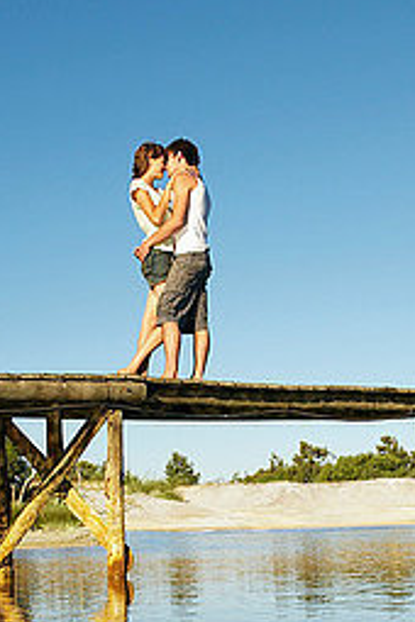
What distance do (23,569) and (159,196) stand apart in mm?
10844

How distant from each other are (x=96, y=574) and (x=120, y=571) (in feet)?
17.6

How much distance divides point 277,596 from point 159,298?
171 inches

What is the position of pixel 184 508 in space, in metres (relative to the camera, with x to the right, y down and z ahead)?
(-1.31, 10.89, 60.31)

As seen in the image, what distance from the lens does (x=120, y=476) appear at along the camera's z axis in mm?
16035

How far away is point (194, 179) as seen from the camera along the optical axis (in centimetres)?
1521

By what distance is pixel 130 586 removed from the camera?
53.7ft

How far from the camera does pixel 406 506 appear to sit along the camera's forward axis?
2342 inches

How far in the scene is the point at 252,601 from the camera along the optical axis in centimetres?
1363

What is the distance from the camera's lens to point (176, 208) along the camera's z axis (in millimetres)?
14964

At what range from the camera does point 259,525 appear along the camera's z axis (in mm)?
54289

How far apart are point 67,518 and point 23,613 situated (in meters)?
35.0

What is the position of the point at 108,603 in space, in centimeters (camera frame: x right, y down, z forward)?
(-126, 369, 1371)

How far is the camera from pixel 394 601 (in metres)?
12.7

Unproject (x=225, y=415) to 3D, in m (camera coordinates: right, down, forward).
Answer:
(0.30, 1.74, 18.28)

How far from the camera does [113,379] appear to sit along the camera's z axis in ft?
51.7
